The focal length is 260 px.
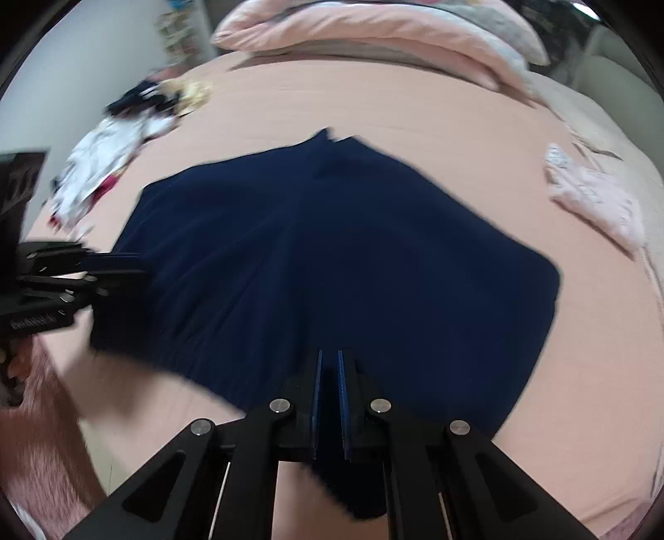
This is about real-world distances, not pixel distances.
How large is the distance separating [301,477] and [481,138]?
402mm

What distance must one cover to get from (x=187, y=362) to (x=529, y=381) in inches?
9.17

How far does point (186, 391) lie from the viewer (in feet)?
0.456

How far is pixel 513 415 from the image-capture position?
11.8 cm

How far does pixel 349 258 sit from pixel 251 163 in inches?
6.08

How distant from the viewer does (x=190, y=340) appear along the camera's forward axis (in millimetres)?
152

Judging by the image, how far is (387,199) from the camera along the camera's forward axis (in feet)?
0.623

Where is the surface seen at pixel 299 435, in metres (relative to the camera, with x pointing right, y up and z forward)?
(-0.009, -0.045, 0.067)

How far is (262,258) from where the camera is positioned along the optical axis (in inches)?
6.90

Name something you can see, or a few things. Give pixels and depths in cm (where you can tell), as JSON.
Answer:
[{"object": "folded pink duvet", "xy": [373, 37]}, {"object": "navy garment", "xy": [332, 249], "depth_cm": 17.0}, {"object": "small pale pink garment", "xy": [593, 199]}]

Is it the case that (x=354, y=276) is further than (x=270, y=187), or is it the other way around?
(x=270, y=187)

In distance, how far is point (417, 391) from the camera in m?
0.132

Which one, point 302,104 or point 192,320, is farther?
point 302,104

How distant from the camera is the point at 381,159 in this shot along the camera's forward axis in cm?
21.8

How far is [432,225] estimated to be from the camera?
0.178 meters

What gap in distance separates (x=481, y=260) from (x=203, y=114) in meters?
0.484

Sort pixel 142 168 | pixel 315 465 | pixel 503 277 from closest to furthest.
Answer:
1. pixel 315 465
2. pixel 503 277
3. pixel 142 168

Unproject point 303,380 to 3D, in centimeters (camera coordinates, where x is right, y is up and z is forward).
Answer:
(-1.1, -3.7, 9.6)
